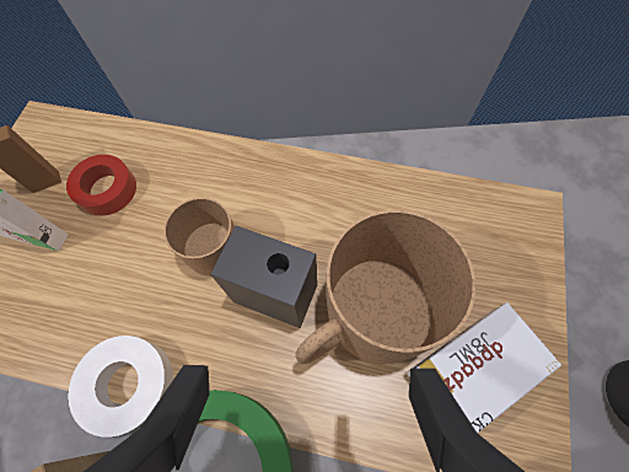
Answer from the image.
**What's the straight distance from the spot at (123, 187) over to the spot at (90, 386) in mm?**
Approx. 170 millimetres.

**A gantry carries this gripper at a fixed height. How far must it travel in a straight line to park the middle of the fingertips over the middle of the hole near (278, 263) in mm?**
Approx. 85 millimetres.

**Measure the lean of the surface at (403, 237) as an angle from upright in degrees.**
Approx. 1°.

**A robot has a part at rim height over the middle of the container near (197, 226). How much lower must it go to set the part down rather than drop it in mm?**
Approx. 43 millimetres.

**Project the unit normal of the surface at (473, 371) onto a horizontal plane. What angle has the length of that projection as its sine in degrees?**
Approx. 0°.

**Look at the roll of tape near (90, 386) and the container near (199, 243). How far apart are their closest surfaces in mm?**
Approx. 65 millimetres.

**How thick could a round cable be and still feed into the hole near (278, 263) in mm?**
Approx. 15 millimetres.

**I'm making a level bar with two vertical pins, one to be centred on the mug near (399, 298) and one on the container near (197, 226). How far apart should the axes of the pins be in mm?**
Approx. 156 millimetres.

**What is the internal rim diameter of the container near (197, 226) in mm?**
Approx. 50 millimetres.

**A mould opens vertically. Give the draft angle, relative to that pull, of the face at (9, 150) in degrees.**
Approx. 0°.

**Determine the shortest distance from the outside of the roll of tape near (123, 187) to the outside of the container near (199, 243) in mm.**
Approx. 72 millimetres.

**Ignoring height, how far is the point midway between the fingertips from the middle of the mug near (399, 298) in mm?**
Approx. 86 millimetres.

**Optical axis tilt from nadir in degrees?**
Approx. 24°.

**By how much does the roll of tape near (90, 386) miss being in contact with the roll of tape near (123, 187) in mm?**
Approx. 122 millimetres.

